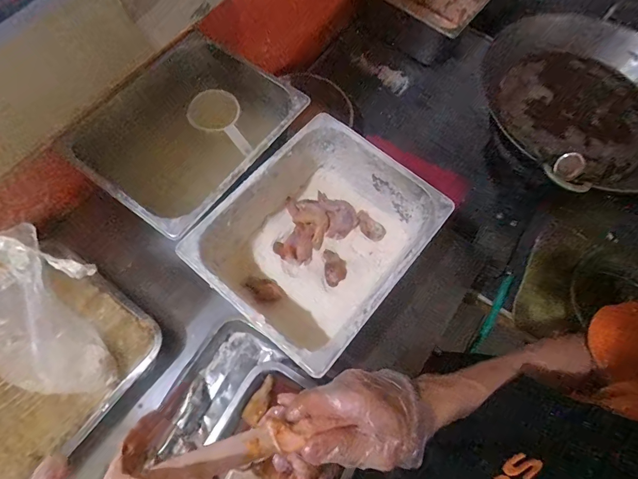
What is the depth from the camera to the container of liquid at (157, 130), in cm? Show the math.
Edges: (248, 61), (115, 199)
Physical size across the line of sight ≈ 33.0 cm
Size in pixels = √((248 - 115)² + (199 - 61)²) = 192 px
Focal length ≈ 380 px
Depth = focal length · physical size / size in pixels = 380 · 33.0 / 192 = 65.3 cm
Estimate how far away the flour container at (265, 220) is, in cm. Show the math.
Edges: (388, 154), (248, 323)
Physical size across the line of sight ≈ 34.4 cm
Size in pixels = √((388 - 248)² + (323 - 154)²) = 219 px
Depth = focal length · physical size / size in pixels = 380 · 34.4 / 219 = 59.7 cm
